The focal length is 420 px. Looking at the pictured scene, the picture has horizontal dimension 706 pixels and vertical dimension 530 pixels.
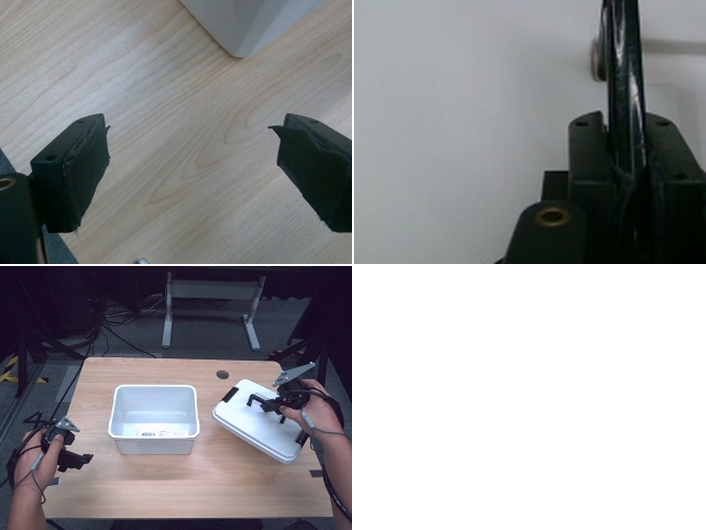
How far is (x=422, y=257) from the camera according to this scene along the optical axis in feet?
0.37

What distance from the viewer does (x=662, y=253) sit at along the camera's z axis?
7.4 centimetres

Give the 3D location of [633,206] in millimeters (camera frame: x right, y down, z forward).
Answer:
(21, 15, 82)

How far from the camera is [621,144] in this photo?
0.282ft

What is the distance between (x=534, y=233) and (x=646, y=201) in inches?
1.05

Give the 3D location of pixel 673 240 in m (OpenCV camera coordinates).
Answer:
(0.026, 0.019, 0.074)

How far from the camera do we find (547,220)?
2.87 inches

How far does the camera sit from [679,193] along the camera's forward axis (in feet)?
0.24

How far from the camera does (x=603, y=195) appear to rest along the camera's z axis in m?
0.08

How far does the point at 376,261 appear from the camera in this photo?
4.42 inches

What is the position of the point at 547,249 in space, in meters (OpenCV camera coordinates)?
(0.003, 0.018, 0.064)

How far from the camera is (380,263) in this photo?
0.11 metres

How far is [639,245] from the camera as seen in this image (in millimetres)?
81
